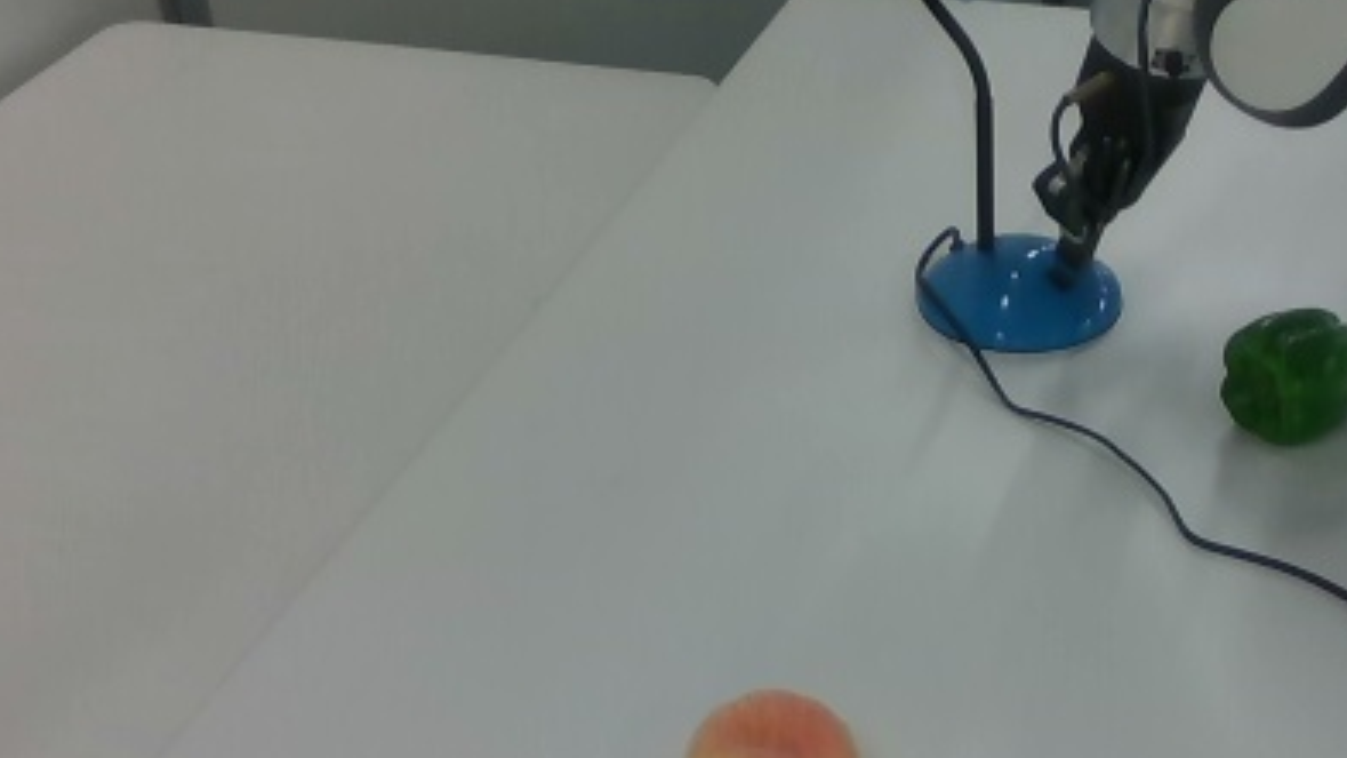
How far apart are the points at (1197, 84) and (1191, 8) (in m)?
0.07
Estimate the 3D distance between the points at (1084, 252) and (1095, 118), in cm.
12.1
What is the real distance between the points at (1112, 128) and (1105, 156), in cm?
2.6
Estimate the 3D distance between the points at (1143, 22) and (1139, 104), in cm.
5.9
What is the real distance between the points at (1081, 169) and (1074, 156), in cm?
0.9
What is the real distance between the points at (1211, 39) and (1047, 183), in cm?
21.1
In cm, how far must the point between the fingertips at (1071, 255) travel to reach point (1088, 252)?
1.9
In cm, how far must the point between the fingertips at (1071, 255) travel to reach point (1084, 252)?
2.1
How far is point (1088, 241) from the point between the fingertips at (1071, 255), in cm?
2.9
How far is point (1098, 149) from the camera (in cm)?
127.1
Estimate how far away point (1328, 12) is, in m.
1.04
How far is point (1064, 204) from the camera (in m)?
1.28
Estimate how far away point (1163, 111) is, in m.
1.24
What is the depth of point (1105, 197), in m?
1.31
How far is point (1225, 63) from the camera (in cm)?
108.3
